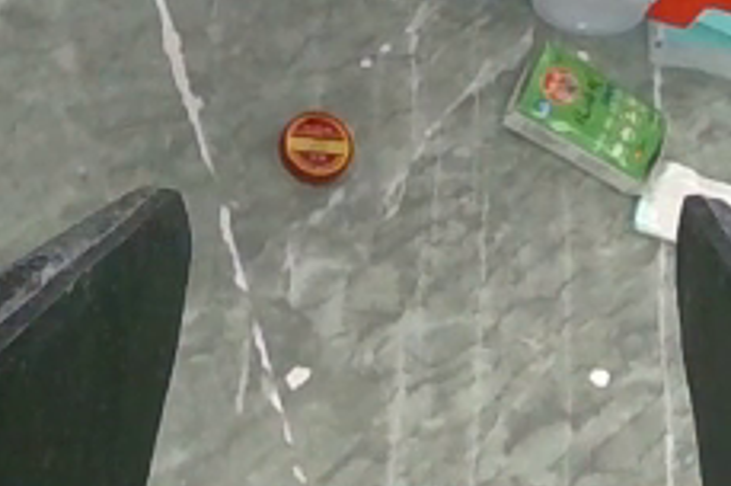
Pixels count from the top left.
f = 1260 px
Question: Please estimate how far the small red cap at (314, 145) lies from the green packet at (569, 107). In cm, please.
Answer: 9.8

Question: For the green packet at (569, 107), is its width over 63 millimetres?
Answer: No.

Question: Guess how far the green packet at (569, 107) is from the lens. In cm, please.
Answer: 47.7

